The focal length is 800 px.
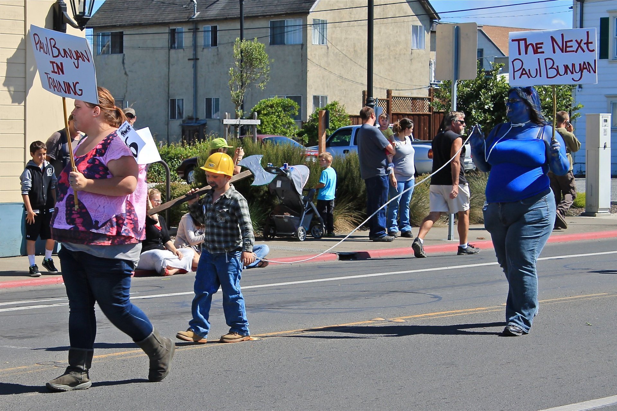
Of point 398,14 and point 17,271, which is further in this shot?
point 398,14

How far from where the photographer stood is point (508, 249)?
21.4 feet

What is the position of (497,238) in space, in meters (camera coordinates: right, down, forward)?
(1.59, 0.27, 6.68)

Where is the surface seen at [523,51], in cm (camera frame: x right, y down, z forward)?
(206, -148, 763)

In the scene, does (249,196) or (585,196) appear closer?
(249,196)

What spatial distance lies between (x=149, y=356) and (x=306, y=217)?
8.83 m

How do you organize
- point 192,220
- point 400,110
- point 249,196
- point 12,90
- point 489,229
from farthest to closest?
1. point 400,110
2. point 249,196
3. point 12,90
4. point 192,220
5. point 489,229

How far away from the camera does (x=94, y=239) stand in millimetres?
4738

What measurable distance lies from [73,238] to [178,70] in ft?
136

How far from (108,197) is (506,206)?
3.29 meters

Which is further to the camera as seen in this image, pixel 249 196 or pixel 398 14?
pixel 398 14

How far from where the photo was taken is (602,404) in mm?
4727

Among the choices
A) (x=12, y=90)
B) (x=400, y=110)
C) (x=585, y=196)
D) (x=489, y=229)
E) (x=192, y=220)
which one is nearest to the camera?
(x=489, y=229)

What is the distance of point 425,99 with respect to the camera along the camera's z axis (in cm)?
3459

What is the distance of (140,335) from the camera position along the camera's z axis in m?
5.00

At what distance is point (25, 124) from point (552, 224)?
8821 millimetres

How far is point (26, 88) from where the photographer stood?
12492mm

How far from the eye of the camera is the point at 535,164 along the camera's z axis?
21.2 feet

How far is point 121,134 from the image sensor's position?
497cm

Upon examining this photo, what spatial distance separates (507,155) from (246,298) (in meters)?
3.46

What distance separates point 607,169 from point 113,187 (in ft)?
50.0

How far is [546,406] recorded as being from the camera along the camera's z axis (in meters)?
4.68

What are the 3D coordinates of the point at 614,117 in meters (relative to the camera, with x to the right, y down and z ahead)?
(13.54, -3.89, 35.22)
